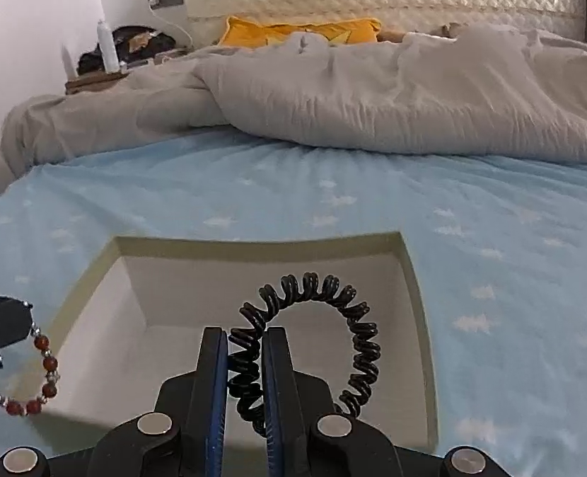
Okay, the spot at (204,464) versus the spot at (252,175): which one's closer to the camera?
the spot at (204,464)

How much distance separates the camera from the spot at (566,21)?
139.2 cm

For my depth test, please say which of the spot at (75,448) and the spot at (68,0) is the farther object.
the spot at (68,0)

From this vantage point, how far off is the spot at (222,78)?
71.8 cm

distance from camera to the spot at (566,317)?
36.3 cm

